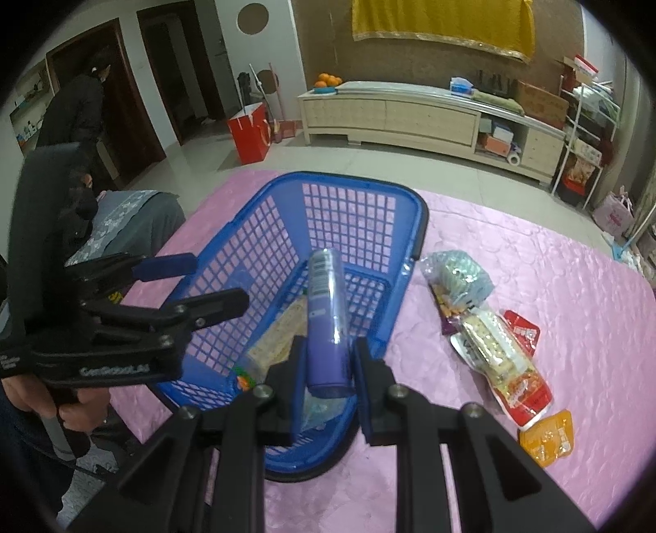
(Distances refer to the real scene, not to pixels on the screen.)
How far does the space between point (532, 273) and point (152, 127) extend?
3.118 m

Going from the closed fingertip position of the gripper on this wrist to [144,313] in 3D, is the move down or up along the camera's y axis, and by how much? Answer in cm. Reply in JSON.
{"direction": "up", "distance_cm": 2.0}

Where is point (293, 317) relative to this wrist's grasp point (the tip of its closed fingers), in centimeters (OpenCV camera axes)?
(-4.0, 0.7, 14.3)

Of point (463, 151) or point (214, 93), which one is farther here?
point (214, 93)

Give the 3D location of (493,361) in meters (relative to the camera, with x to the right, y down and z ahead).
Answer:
(0.164, 0.083, 0.202)

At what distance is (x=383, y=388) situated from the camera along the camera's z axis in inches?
3.15

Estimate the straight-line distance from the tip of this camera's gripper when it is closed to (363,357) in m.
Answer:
0.037

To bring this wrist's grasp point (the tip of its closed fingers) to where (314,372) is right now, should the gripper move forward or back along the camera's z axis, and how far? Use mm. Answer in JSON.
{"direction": "back", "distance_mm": 38}

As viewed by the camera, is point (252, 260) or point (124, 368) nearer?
point (124, 368)

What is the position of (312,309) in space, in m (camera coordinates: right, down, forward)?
(-0.007, 0.014, 0.108)

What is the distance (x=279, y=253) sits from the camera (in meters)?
0.308

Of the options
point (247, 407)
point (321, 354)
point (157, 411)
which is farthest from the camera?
point (157, 411)

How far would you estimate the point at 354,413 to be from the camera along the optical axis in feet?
0.390

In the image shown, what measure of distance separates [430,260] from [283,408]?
10.86 inches

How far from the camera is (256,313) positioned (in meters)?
0.288

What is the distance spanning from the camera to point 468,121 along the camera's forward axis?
1.049m

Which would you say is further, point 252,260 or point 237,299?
point 252,260

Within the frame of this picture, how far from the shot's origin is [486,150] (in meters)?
1.163

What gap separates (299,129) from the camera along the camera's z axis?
1.785 metres

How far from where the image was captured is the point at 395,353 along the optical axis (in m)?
0.259

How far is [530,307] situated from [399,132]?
138.8 centimetres

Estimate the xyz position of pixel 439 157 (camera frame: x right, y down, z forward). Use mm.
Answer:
(675, -739, 1310)

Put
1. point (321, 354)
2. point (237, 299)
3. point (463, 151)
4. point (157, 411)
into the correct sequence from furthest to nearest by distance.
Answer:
point (463, 151) → point (157, 411) → point (237, 299) → point (321, 354)

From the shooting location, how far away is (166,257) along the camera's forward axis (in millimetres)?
167

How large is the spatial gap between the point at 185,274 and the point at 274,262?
0.437 feet

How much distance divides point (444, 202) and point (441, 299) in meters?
0.214

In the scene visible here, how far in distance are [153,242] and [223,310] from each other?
676mm
